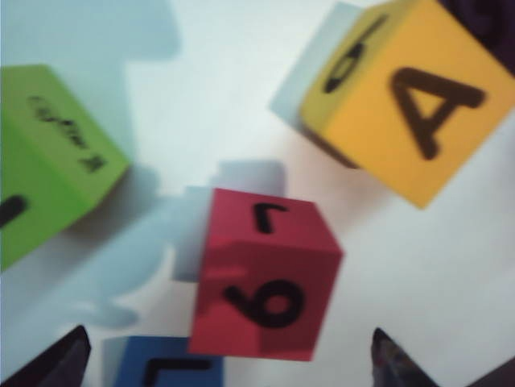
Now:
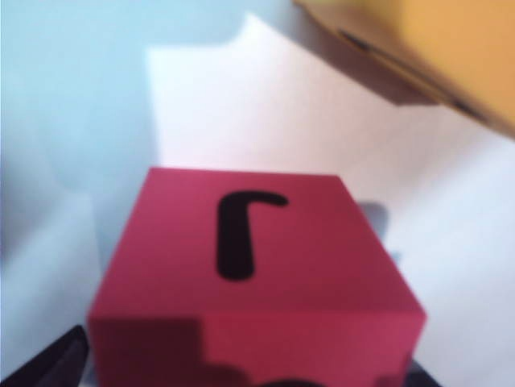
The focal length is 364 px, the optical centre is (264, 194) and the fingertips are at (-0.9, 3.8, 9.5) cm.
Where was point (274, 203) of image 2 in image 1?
[280, 209]
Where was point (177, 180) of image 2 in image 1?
[228, 192]
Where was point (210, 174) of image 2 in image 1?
[247, 194]
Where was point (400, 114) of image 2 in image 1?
[349, 172]
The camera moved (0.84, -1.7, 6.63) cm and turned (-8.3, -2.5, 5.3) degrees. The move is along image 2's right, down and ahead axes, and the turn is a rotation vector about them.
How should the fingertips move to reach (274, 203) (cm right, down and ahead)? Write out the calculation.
Same point in image 1: (280, 209)
Lens distortion: small
With the camera's turn undone = (280, 209) rotated by (8.3, 2.5, -5.3) degrees = (295, 154)
Disparity in y = 154 − 203 = -49 px
Pixels from centre = 154 − 194 = -40 px
Depth = (focal length × move down − pixels from centre × move ahead) ÷ disparity = (364 × (-1.7) − (-40) × 6.63) ÷ (-49) = (-618.8 − (-265.2)) ÷ (-49) = -353.6 ÷ (-49) = 7.2 cm
Right of the camera = (x − centre x) × depth ÷ focal length = (274 − 264) × 7.2 ÷ 364 = 0.2 cm
Down from the camera = (y − centre y) × depth ÷ focal length = (203 − 194) × 7.2 ÷ 364 = 0.2 cm
From the fingertips = (right, down, depth) − fingertips = (0.2, 0.2, 7.2) − (-0.9, 3.8, 9.5) = (1.1, -3.6, -2.3) cm
Between the fingers? no
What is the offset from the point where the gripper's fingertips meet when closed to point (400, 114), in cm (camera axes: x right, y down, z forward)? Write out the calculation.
Same point in image 1: (349, 172)
Lens distortion: small
With the camera's turn undone = (349, 172) rotated by (8.3, 2.5, -5.3) degrees = (363, 109)
Disparity in x = 363 − 400 = -37 px
Pixels from centre = 363 − 264 = 99 px
Depth = (focal length × move right − pixels from centre × move ahead) ÷ disparity = (364 × 0.84 − 99 × 6.63) ÷ (-37) = (305.76 − 656.37) ÷ (-37) = -350.61 ÷ (-37) = 9.5 cm
Right of the camera = (x − centre x) × depth ÷ focal length = (400 − 264) × 9.5 ÷ 364 = 3.5 cm
Down from the camera = (y − centre y) × depth ÷ focal length = (114 − 194) × 9.5 ÷ 364 = -2.1 cm
From the fingertips = (right, down, depth) − fingertips = (3.5, -2.1, 9.5) − (-0.9, 3.8, 9.5) = (4.4, -5.9, 0.0) cm
Between the fingers? no
